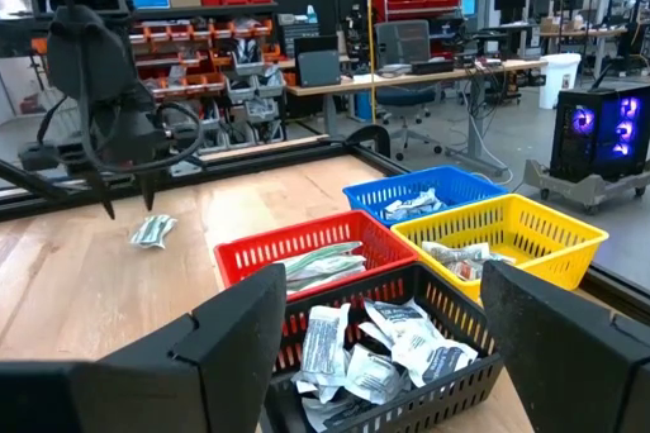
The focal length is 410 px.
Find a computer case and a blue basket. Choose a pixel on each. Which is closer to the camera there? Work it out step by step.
Computer case: at (603, 123), depth ≈ 216.5 cm
Blue basket: at (460, 186), depth ≈ 50.3 cm
Compare the depths: 50.3 < 216.5
Closer to the camera: blue basket
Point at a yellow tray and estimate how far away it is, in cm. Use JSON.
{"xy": [550, 242], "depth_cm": 38.8}
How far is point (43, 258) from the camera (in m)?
0.499
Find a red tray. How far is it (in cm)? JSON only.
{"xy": [255, 251], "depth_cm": 38.7}
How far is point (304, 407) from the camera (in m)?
0.264
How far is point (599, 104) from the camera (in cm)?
209.5
